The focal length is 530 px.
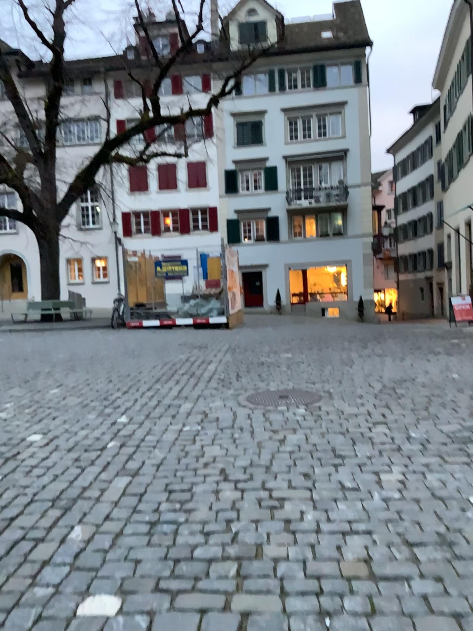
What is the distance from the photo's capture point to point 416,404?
4898 millimetres

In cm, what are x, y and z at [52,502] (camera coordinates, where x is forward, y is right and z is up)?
(310, -108, -114)

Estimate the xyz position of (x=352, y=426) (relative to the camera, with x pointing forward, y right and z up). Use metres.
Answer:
(4.37, 0.97, -0.98)

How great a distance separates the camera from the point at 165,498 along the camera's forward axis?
10.2ft

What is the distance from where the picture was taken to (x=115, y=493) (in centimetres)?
321

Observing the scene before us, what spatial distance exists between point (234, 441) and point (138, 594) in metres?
2.03

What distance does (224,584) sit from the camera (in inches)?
87.0

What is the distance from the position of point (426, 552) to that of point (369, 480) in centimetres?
83

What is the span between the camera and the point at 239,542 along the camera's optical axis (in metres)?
2.58

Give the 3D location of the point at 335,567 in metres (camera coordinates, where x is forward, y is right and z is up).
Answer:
(2.33, 0.44, -1.14)

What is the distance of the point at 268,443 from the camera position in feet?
13.3

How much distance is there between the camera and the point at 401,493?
10.1 feet

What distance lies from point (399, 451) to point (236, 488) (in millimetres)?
1268

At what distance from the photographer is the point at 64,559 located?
8.13 feet

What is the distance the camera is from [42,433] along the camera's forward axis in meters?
4.43
